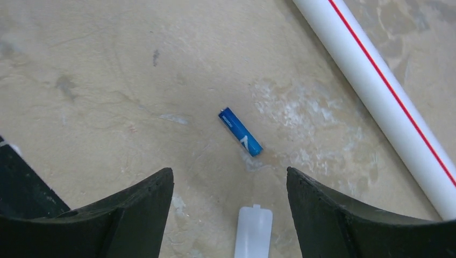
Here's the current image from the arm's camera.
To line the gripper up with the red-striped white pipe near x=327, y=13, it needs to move 6.5 centimeters right.
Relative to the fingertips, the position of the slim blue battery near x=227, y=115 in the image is higher.
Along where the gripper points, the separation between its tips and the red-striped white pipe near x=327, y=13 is 7.9 centimeters.
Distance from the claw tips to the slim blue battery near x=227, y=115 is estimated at 4.9 centimeters.
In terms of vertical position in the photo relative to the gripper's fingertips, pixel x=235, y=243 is further down.
